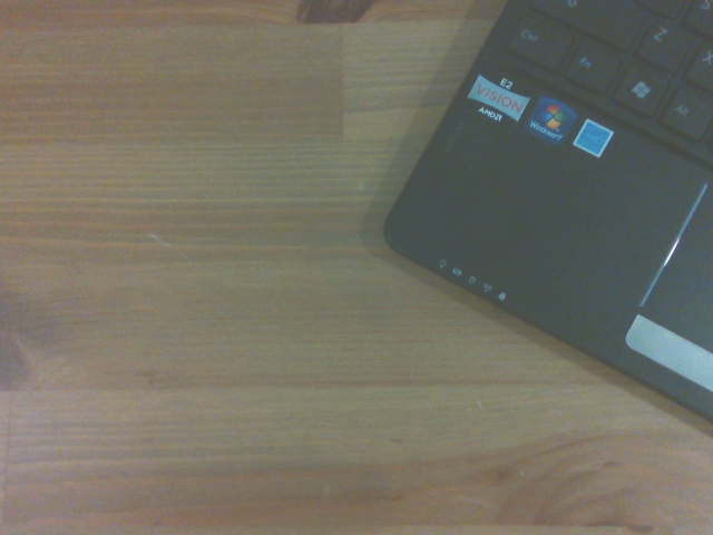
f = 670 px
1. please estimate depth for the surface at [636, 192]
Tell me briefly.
Relative to the camera, the surface at [636, 192] sits at a depth of 23.5 cm.
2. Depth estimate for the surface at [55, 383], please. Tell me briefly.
In camera coordinates, the surface at [55, 383] has a depth of 24.5 cm.
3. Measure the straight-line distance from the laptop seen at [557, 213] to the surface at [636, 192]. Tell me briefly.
Straight-line distance, the laptop seen at [557, 213] to the surface at [636, 192]: 2.8 cm.
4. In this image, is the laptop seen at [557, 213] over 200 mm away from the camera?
Yes
